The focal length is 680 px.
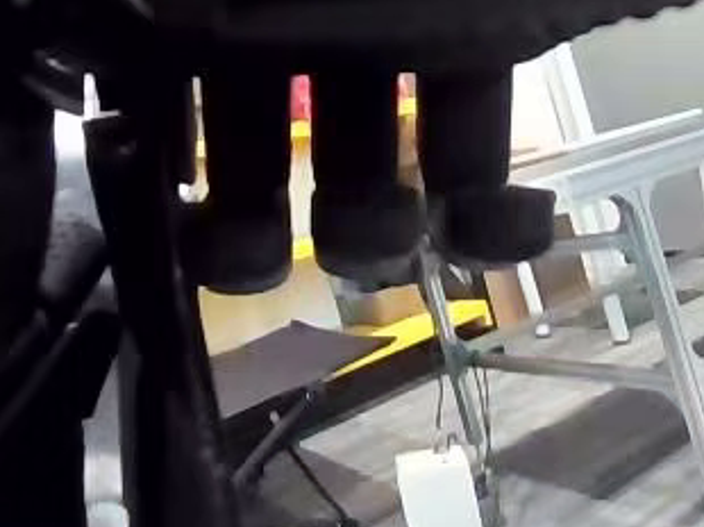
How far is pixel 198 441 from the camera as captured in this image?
76 mm

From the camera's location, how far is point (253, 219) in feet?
0.35

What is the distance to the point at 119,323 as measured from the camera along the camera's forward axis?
8.3 cm

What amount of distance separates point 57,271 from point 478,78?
70 millimetres

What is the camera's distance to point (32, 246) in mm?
72

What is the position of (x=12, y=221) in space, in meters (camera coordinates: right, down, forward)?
(-0.035, -0.004, 0.067)

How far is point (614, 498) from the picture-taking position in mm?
1422

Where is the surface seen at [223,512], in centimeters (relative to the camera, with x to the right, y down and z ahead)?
(-1.4, 2.6, 7.4)

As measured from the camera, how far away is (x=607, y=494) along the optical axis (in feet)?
4.74

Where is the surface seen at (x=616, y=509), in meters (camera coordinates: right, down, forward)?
(0.463, 0.435, 1.389)

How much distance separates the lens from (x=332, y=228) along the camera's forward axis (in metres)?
0.12

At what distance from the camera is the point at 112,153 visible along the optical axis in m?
0.09

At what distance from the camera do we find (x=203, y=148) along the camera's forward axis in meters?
0.11
